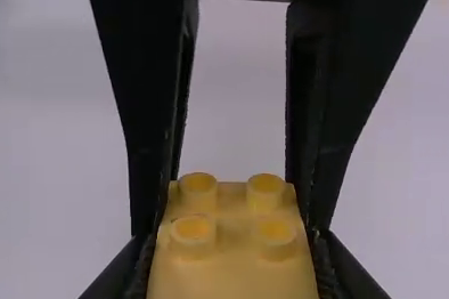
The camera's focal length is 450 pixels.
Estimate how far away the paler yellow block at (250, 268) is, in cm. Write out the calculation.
Physical span ≈ 3.1 cm
Opposite edges: (152, 268), (312, 268)
Span in the image = 312 - 152 = 160 px
Depth = focal length * physical span / span in the image = 450 * 3.1 / 160 = 8.7 cm
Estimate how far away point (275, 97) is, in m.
0.396
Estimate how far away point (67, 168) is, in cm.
34.2
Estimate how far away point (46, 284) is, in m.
0.292
